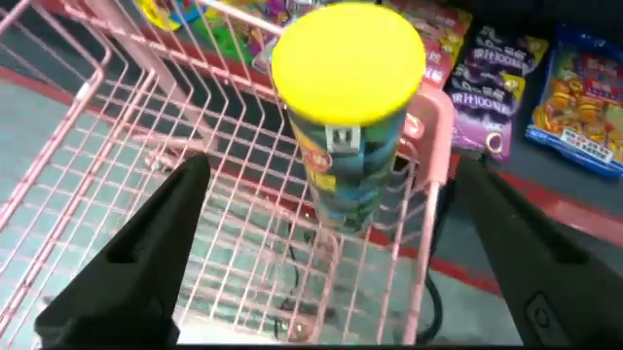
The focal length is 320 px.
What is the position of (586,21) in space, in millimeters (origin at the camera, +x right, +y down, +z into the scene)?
(443, -258, 507)

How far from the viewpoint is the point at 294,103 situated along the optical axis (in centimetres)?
13.9

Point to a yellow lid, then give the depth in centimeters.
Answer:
(348,61), 14.3 centimeters

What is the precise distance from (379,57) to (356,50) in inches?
0.44

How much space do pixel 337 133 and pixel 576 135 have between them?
479 millimetres

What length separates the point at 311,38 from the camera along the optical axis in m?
0.151

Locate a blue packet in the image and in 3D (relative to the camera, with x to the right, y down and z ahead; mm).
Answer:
[589,91], at (423, -137, 478)

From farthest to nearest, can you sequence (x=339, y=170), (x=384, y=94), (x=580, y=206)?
(x=580, y=206) > (x=339, y=170) > (x=384, y=94)

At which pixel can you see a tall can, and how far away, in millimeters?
(348, 180), 193 millimeters

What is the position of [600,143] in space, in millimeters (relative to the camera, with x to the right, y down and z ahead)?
(411, -55, 447)

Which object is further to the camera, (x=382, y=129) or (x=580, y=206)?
(x=580, y=206)

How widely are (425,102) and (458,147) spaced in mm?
243

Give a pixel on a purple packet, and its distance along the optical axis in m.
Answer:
(493, 83), 0.496 m

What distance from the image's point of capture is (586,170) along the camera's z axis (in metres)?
0.461

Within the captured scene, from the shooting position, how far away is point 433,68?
473 millimetres

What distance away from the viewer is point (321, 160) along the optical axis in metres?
0.176

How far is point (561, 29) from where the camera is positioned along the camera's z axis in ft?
1.692

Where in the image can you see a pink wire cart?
(225, 165)

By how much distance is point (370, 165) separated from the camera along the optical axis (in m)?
0.179

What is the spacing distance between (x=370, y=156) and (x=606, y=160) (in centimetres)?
47.0

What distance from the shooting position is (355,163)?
0.173 meters
